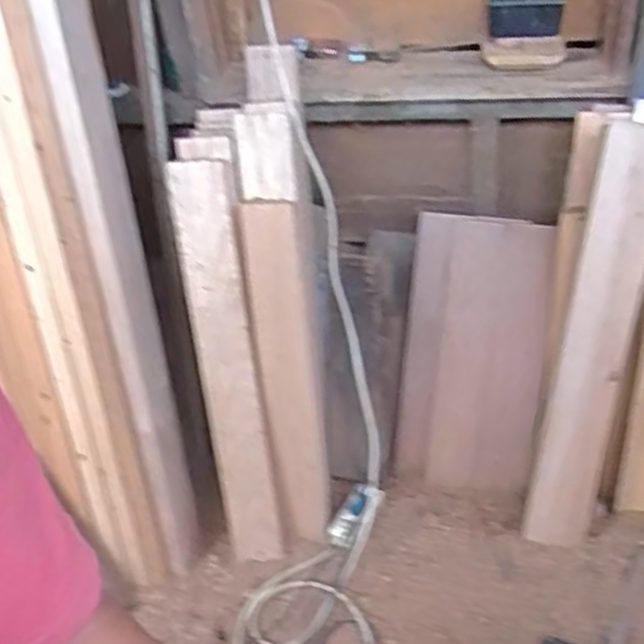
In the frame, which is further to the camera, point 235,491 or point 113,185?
point 235,491

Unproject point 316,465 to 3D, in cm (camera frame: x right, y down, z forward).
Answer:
(-0.9, 27.8, 132.3)

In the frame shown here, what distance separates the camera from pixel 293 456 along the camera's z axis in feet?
4.235

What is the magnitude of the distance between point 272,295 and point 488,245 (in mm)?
443

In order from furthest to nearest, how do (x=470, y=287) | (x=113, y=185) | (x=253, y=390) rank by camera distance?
(x=470, y=287) > (x=253, y=390) > (x=113, y=185)

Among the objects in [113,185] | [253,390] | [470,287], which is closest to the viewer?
[113,185]

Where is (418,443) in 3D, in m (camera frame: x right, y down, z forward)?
(0.213, 0.269, 1.491)

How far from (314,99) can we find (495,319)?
52.3 cm

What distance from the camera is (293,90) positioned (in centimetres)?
123.9

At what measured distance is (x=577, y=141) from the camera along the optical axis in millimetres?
1152

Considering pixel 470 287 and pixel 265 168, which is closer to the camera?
pixel 265 168

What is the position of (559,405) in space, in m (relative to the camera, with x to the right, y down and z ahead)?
(0.464, 0.162, 1.298)

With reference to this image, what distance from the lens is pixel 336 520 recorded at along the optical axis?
1361 millimetres

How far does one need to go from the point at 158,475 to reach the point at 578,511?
0.844 meters

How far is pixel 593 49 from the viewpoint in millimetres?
1263

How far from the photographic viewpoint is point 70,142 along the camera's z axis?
105.4 cm

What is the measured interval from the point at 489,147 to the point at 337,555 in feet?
2.808

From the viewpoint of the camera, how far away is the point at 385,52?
1.267 meters

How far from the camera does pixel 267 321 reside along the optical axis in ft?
3.966

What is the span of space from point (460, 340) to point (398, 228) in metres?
0.270

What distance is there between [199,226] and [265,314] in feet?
0.575

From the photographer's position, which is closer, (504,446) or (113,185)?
(113,185)

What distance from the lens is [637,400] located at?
4.109 feet
